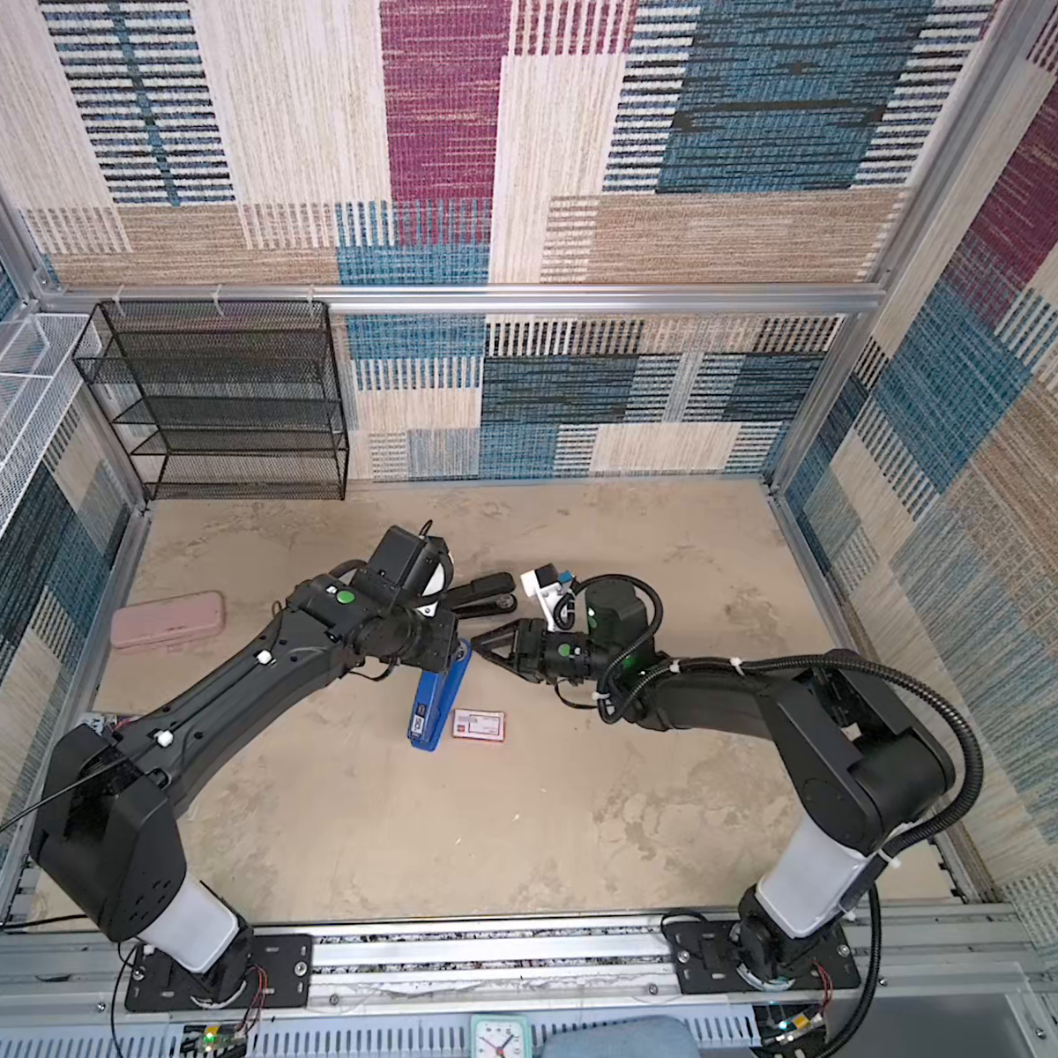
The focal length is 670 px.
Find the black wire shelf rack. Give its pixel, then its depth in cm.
(211, 400), 113.1 cm
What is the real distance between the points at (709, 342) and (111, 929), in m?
1.084
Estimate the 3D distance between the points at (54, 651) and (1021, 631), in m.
1.259
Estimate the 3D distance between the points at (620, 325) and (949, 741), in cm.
73.9
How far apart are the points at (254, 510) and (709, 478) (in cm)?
86.2
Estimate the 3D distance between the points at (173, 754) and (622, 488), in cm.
98.7
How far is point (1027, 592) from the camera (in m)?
0.760
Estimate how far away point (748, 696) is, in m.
0.573
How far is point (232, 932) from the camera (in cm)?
64.2
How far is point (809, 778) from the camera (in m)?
0.511
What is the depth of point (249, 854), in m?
0.833
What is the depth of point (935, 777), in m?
0.495
